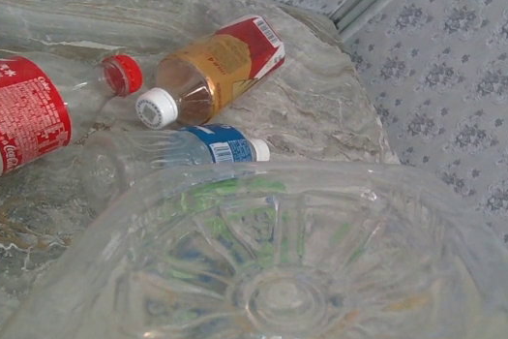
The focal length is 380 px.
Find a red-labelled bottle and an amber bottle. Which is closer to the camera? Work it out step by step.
Red-labelled bottle: at (20, 113), depth ≈ 21.7 cm
Amber bottle: at (214, 70), depth ≈ 32.9 cm
Compare the depths: 21.7 < 32.9
Closer: red-labelled bottle
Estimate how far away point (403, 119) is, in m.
0.686
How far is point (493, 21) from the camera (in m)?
0.563
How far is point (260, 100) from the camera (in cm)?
45.6
